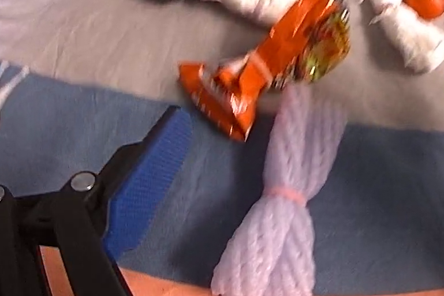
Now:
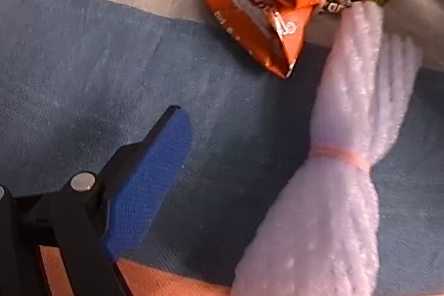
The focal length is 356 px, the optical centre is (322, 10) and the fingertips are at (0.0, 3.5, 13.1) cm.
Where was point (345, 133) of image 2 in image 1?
[285, 177]
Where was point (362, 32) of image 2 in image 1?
[295, 105]
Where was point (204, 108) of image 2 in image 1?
[189, 165]
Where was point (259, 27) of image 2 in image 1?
[223, 105]
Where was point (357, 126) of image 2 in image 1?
[293, 172]
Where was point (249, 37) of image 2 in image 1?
[217, 111]
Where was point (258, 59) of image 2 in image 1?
[225, 128]
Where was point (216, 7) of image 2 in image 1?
[192, 89]
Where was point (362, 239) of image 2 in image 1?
[300, 250]
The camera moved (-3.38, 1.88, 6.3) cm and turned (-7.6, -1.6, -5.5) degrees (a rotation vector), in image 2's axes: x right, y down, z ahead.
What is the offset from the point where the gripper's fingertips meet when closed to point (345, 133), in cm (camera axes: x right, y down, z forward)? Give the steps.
Match in image 1: (285, 177)
Lens distortion: too large to triangulate
Depth ≈ 13.8 cm
Right of the camera ≈ 0.9 cm
Down from the camera ≈ 5.0 cm
From the fingertips = (right, down, depth) - fingertips = (0.9, 5.0, 13.8) - (0.0, 3.5, 13.1) = (0.9, 1.5, 0.7) cm
Between the fingers? maybe
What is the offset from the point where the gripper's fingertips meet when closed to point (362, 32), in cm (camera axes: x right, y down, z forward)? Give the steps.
Match in image 1: (295, 105)
Lens distortion: small
Without the rotation = (295, 105) rotated by (7.6, 1.6, 5.5) degrees = (299, 53)
Disparity in x = 299 - 362 = -63 px
Pixels from centre = 299 - 322 = -23 px
Depth = (focal length * move right - pixels from centre * move ahead) / disparity = (356 * (-3.38) - (-23) * 6.3) / (-63) = (-1203.28 - (-144.9)) / (-63) = -1058.38 / (-63) = 16.8 cm
Right of the camera = (x - centre x) * depth / focal length = (362 - 322) * 16.8 / 356 = 1.9 cm
Down from the camera = (y - centre y) * depth / focal length = (32 - 10) * 16.8 / 356 = 1.0 cm
From the fingertips = (right, down, depth) - fingertips = (1.9, 1.0, 16.8) - (0.0, 3.5, 13.1) = (1.9, -2.5, 3.7) cm
Between the fingers? no
